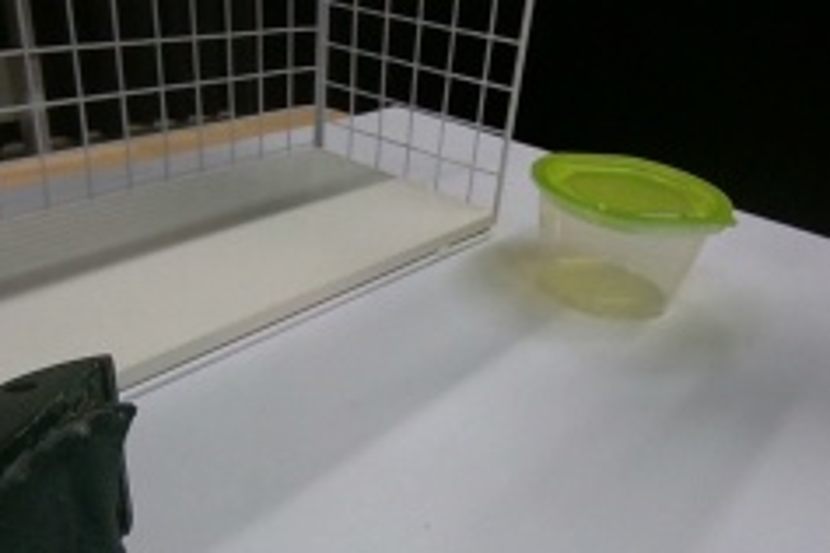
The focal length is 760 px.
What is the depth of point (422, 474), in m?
0.281
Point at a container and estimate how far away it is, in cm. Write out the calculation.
Location: (614, 250)
Edges: (544, 236), (709, 236)
Span in pixels = 709 - 544 = 165 px
Real span ≈ 8.2 cm
Depth = focal length × real span / span in pixels = 760 × 8.2 / 165 = 37.8 cm
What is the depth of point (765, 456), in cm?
31.4
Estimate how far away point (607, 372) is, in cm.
35.9
